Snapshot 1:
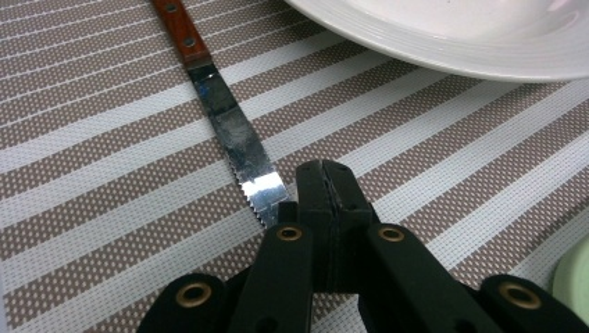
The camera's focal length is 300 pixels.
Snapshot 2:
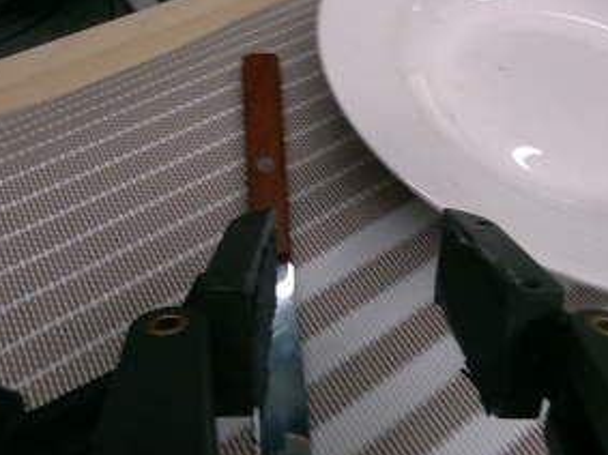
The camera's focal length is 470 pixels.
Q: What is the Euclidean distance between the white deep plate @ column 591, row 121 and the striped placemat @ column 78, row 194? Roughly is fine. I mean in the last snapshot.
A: 8 inches
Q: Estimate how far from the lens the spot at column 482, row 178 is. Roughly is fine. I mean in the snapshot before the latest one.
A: 5 inches
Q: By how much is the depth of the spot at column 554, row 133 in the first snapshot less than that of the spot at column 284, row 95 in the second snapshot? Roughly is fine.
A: 2 inches
